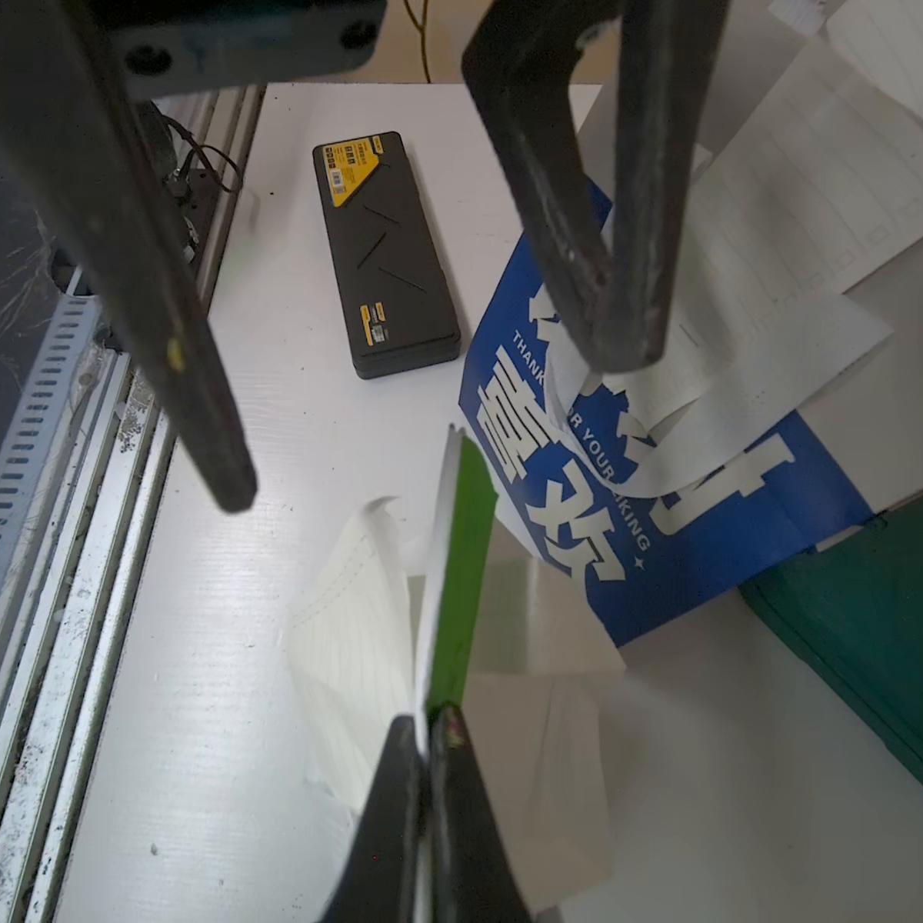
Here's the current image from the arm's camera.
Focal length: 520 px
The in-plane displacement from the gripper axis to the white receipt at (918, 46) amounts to 21.2 centimetres to the right and 13.4 centimetres up.
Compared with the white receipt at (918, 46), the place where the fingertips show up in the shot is lower.
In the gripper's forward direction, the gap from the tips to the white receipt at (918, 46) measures 20.8 centimetres.
